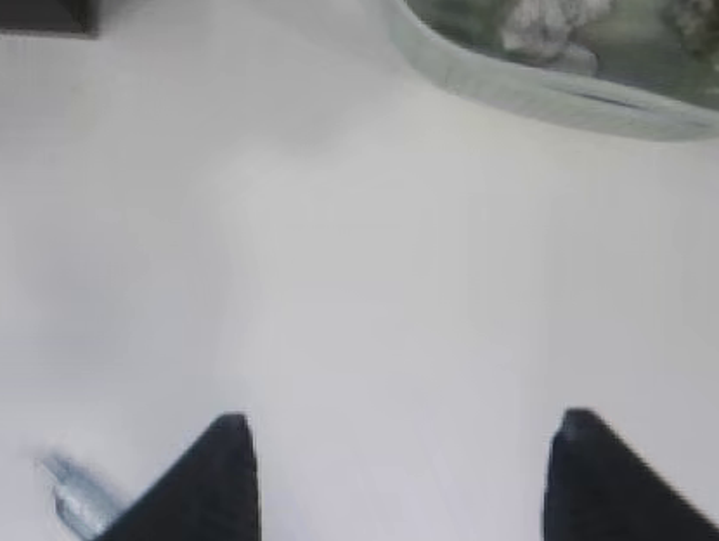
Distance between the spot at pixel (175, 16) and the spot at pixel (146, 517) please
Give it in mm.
267 millimeters.

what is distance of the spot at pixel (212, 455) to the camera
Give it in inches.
4.1 inches.

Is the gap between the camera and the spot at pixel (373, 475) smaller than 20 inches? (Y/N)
Y.

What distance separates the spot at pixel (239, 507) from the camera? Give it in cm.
10.6 centimeters.

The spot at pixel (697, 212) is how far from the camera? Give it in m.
0.328 meters.

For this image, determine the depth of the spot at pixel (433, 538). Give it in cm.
32.2 centimeters.

